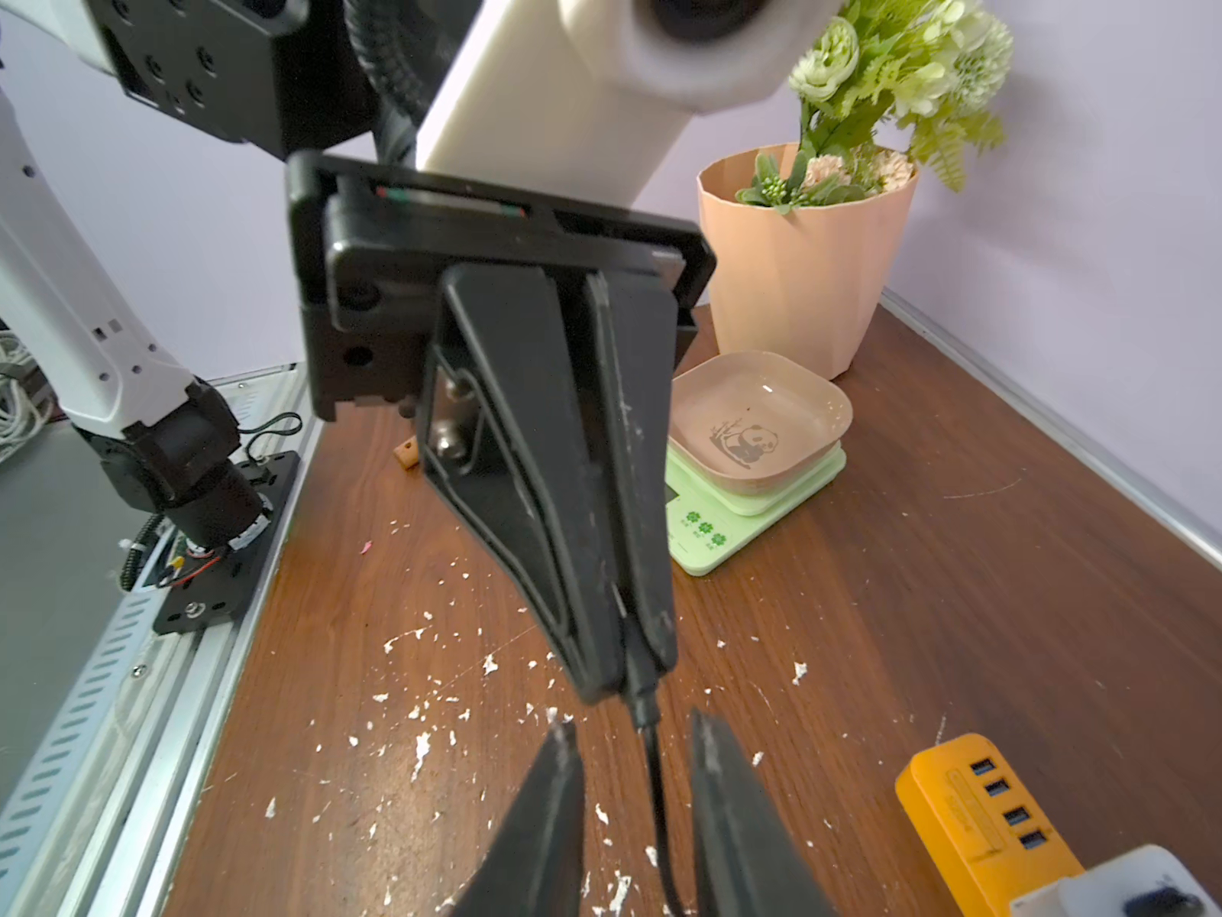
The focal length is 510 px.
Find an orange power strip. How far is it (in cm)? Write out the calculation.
Pixel: (993, 842)
Edge pixels: (930, 854), (1031, 795)
Size in pixels = sqrt((1031 - 930)**2 + (854 - 795)**2) = 117 px
Real size ~ 5.7 cm
Depth = focal length * real size / size in pixels = 510 * 5.7 / 117 = 24.8 cm
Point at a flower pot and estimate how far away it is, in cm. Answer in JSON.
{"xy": [804, 265], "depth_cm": 44.5}
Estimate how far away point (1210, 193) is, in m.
0.345
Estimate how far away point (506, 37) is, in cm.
8.6
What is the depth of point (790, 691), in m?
0.335
